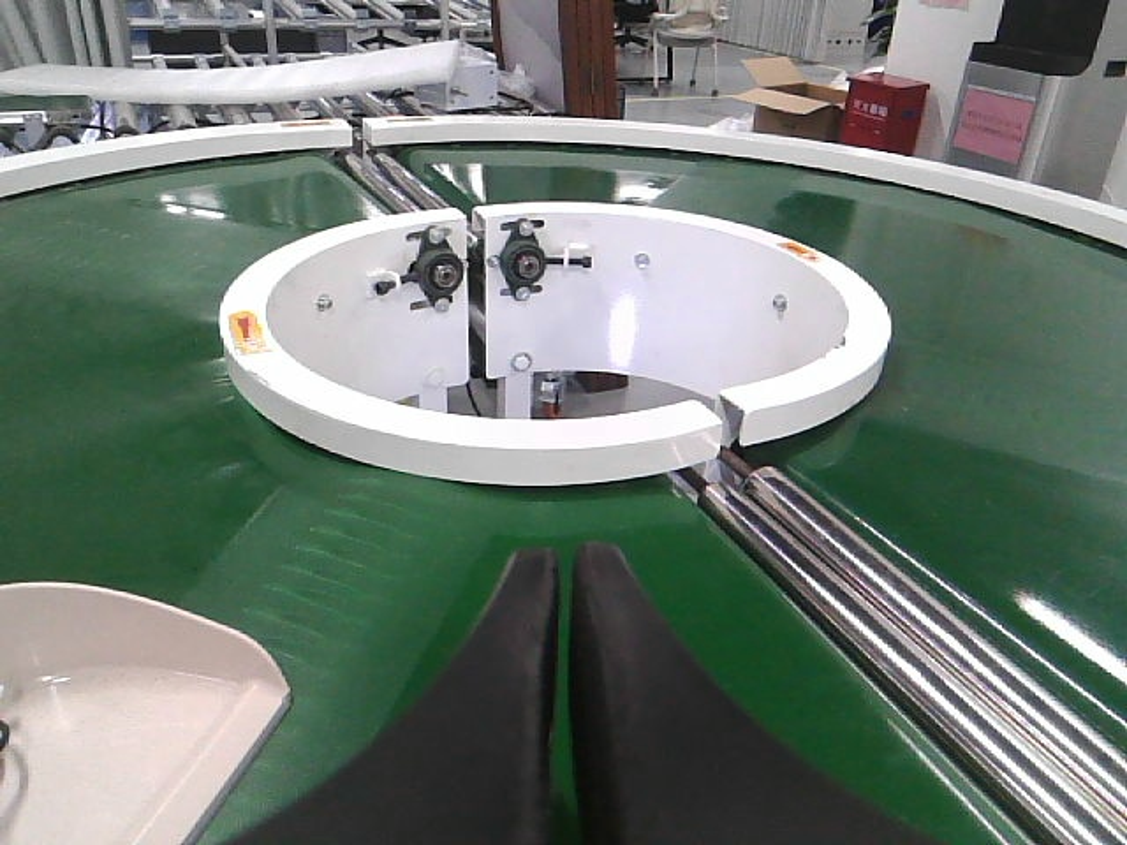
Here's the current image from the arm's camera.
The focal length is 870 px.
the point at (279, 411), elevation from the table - 22 mm
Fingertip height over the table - 279 mm
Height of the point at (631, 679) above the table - 294 mm
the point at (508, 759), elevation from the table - 298 mm
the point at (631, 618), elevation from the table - 291 mm
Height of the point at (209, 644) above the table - 25 mm
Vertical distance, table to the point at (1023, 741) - 0 mm
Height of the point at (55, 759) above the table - 0 mm
